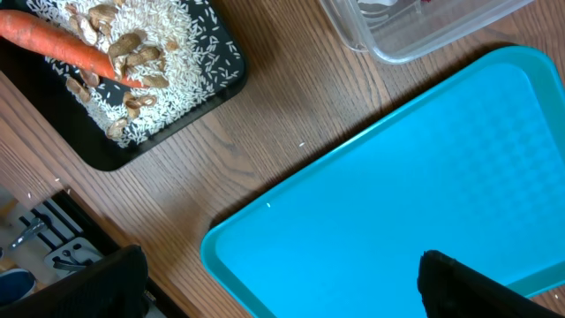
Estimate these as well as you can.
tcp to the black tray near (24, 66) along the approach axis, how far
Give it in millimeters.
213mm

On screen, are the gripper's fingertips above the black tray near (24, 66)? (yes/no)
No

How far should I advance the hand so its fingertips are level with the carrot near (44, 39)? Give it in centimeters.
19.9cm

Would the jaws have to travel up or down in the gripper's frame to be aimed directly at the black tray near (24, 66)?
Up

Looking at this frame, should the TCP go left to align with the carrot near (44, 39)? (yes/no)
Yes

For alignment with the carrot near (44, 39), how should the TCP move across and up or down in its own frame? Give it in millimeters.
Left by 209mm, up by 58mm

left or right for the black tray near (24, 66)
Left

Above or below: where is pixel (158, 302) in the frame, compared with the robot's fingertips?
Below

